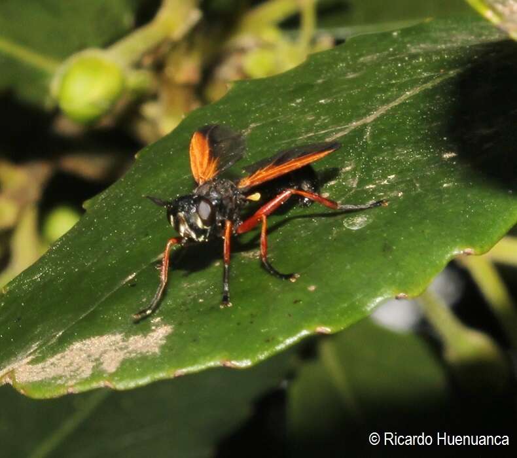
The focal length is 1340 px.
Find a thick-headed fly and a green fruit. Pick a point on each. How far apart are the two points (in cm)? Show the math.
Thick-headed fly: at (233, 197), depth ≈ 10.9 cm
Green fruit: at (89, 86), depth ≈ 12.2 cm
Offset in the image plane ≈ 1.7 cm
Depth offset = 12.2 − 10.9 = 1.3 cm
Straight-line distance = √(offset in the image plane² + depth offset²) = √(1.7² + 1.3²) = 2.1 cm
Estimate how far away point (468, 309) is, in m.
0.18
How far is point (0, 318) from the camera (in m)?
0.10
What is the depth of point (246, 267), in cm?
9.8
